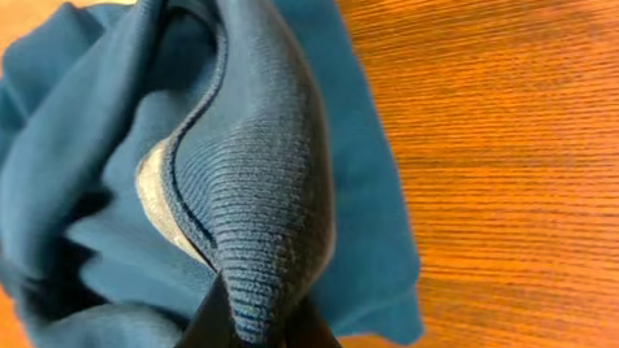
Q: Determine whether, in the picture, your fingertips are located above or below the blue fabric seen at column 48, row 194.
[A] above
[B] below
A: [B]
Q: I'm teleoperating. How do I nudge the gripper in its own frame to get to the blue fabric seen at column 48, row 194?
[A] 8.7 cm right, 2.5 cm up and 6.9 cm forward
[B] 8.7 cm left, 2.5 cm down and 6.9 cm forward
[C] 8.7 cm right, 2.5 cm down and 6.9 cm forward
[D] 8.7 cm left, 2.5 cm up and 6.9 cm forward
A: [B]
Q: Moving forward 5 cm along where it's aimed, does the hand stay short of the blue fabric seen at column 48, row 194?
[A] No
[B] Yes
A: [B]
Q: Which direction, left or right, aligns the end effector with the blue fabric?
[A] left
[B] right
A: [A]
